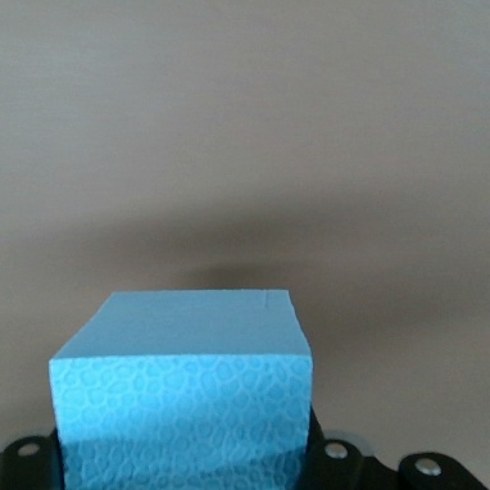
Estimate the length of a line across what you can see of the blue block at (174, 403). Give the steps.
Physical span ≈ 6.0 cm
Edge pixels: (54, 403), (309, 403)
Span in pixels = 309 - 54 = 255 px
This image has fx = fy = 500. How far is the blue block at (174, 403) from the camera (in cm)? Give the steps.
Distance from the camera = focal length * physical span / span in pixels = 500 * 6.0 / 255 = 11.8 cm
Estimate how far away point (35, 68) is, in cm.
25.2
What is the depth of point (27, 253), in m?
0.264
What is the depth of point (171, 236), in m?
0.276
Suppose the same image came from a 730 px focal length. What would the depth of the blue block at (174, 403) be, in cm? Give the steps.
Distance from the camera = focal length * physical span / span in pixels = 730 * 6.0 / 255 = 17.2 cm
